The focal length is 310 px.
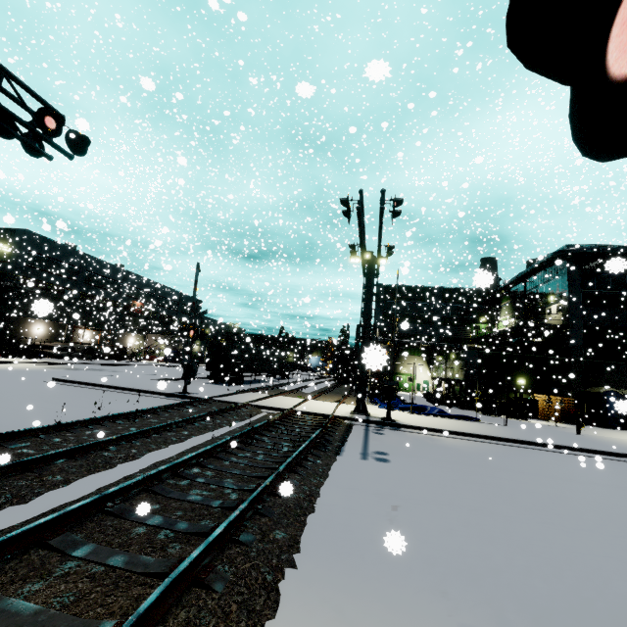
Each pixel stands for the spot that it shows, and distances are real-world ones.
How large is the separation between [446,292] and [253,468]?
42565 millimetres

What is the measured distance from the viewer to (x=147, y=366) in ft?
140

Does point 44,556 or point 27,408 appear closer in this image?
point 44,556

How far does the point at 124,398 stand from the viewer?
15812 millimetres

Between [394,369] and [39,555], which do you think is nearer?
[39,555]

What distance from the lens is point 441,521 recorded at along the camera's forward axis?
229 inches

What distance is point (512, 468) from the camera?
9992 millimetres

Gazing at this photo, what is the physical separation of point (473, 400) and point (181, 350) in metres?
48.8

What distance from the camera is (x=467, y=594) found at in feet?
12.8

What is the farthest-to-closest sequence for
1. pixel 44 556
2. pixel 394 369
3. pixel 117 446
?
pixel 394 369, pixel 117 446, pixel 44 556

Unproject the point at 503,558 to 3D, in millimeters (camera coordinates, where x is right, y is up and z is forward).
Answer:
(2891, -3743, 4781)

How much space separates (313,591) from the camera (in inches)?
145

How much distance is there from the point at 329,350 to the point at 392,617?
2782 inches

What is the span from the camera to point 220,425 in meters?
11.7

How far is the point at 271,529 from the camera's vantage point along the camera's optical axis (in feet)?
15.8

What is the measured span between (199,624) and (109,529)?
88.9 inches

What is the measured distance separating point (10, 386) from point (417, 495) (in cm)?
1974

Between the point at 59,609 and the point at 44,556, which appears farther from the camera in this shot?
the point at 44,556

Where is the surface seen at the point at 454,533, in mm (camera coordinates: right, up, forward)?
(2430, -3801, 5418)

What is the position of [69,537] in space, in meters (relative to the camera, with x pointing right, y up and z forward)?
(-3.12, -2.85, 4.00)

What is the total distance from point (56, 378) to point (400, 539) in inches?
912

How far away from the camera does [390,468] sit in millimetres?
8719

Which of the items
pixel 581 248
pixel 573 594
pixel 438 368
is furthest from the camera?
pixel 438 368
